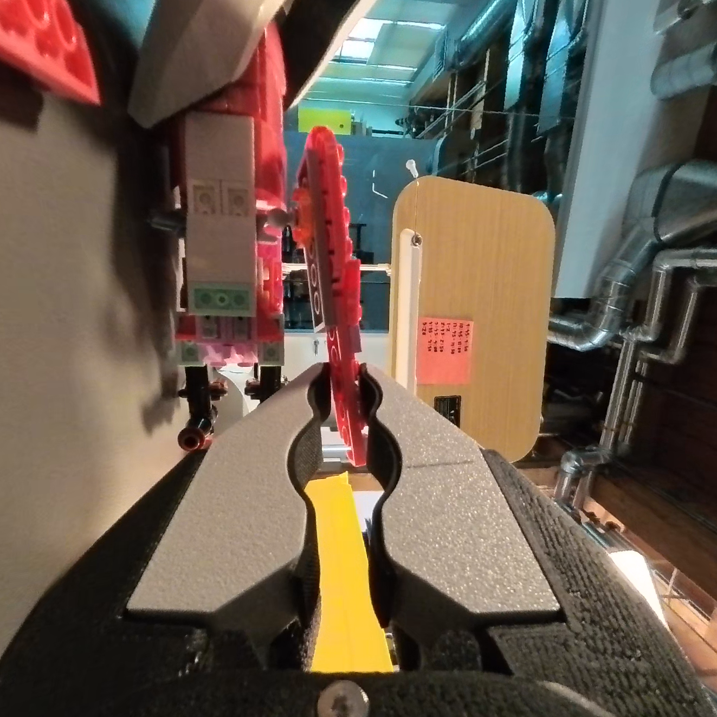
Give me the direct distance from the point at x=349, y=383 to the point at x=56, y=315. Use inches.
roughly 2.9 in
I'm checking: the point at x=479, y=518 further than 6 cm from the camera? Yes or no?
yes
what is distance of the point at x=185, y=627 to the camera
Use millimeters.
Looks like 58 mm.
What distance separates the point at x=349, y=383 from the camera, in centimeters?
12.6 cm or so.
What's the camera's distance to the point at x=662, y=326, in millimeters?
Approximately 2743 mm.
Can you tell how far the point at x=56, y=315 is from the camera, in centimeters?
Approximately 7.3 cm.
